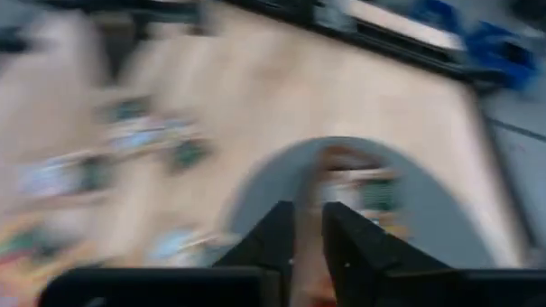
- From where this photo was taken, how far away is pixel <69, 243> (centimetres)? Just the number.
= 26
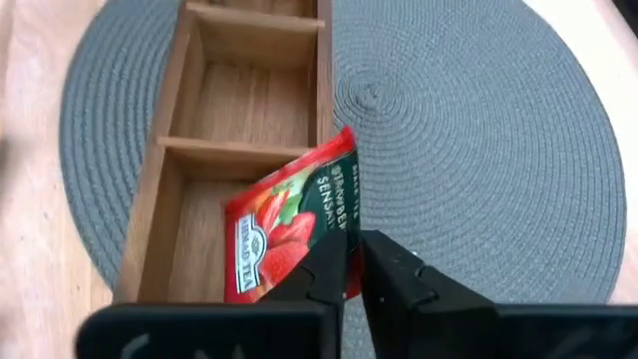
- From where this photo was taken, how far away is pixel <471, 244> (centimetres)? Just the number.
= 19
